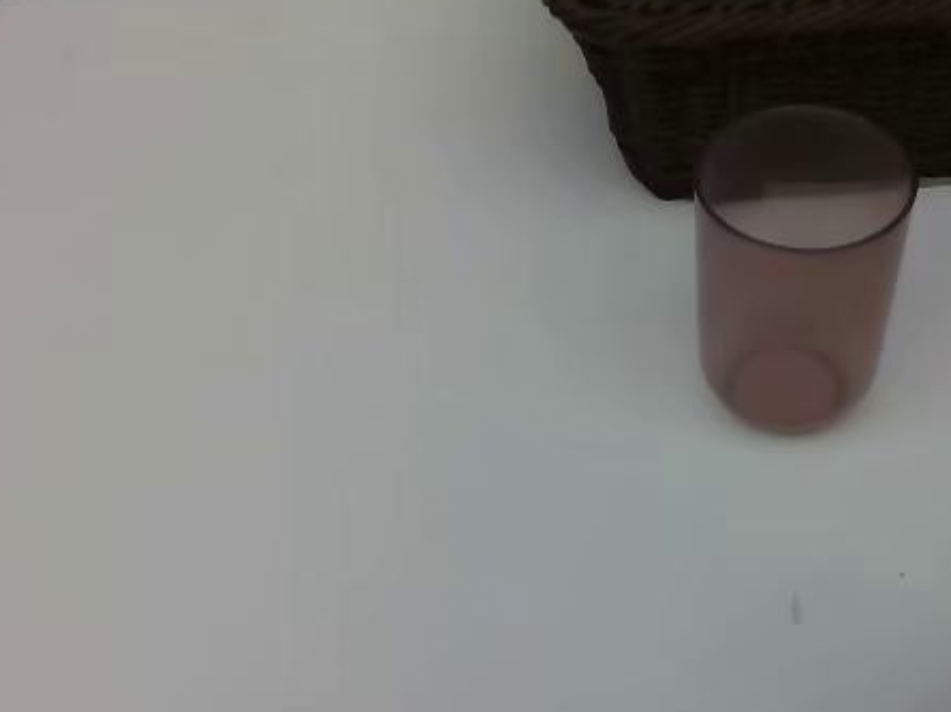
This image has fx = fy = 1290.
Q1. open gripper how much for the cup in millimetres?
A1. 61 mm

Q2. Depth reading at the cup in millimetres?
A2. 375 mm

Q3. Give an estimate of the overall length of the cup. Measure in millimetres.
A3. 106 mm

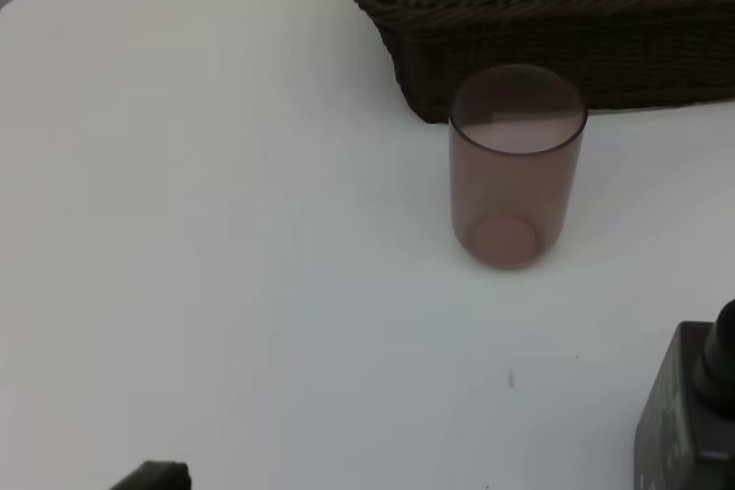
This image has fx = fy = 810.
Q4. Depth reading at the cup in millimetres?
A4. 368 mm

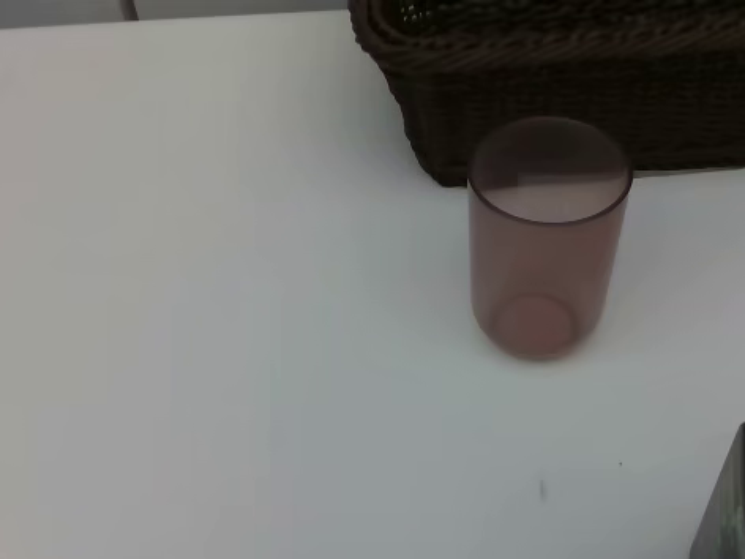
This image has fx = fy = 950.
Q5. Depth reading at the cup in millimetres?
A5. 369 mm

